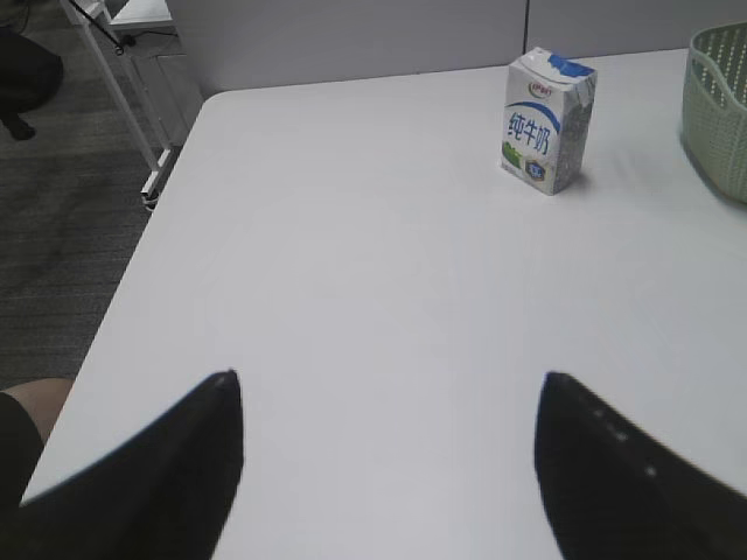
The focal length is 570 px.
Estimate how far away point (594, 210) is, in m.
0.475
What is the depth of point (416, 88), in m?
0.635
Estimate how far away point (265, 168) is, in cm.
56.8
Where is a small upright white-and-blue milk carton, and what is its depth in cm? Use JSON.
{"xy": [547, 120], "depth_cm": 44.4}
